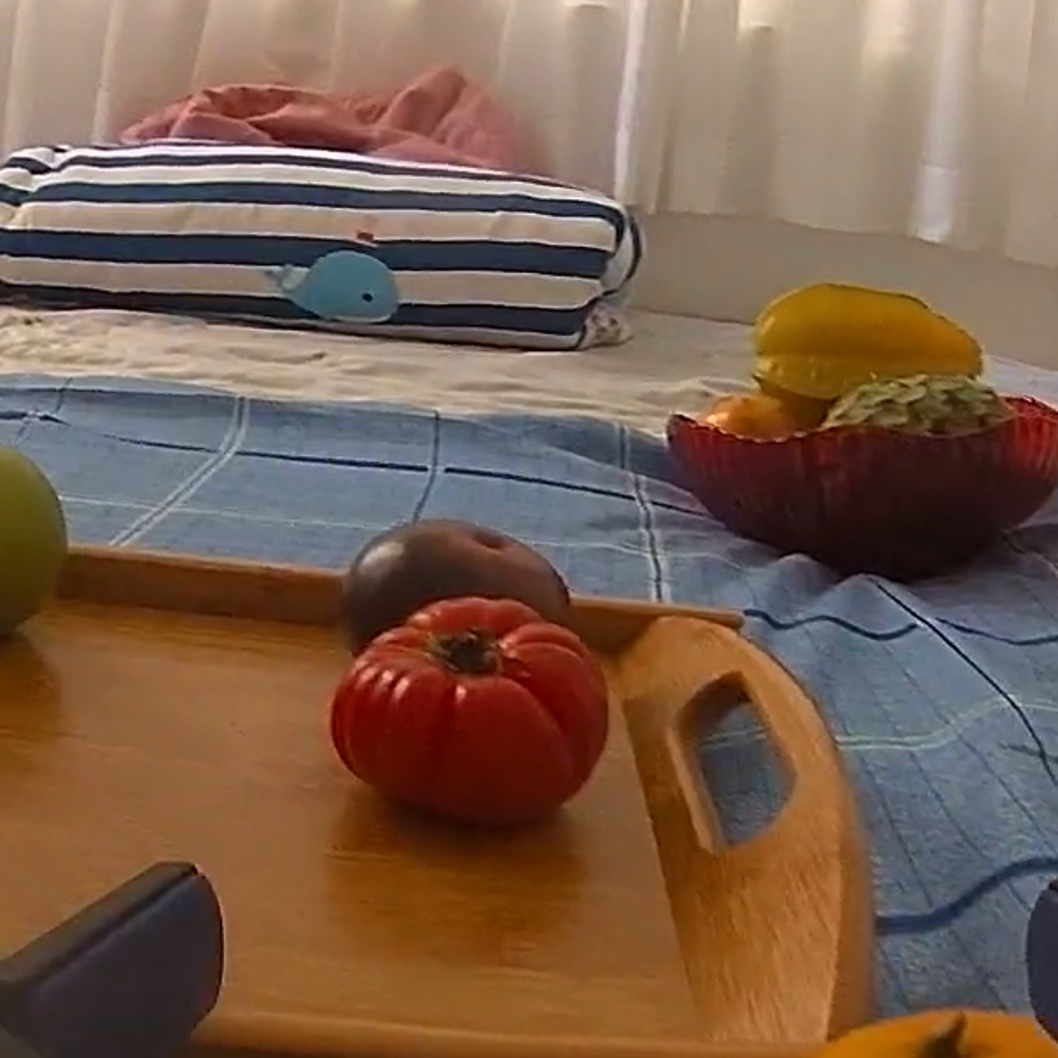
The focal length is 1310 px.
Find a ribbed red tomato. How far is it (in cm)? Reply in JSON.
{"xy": [473, 716], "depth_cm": 28.0}
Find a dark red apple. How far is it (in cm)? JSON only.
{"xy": [415, 565], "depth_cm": 35.2}
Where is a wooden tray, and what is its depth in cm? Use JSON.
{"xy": [579, 992], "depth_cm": 23.6}
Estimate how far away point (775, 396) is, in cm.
67.5
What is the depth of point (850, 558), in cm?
61.4
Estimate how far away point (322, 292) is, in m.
1.187
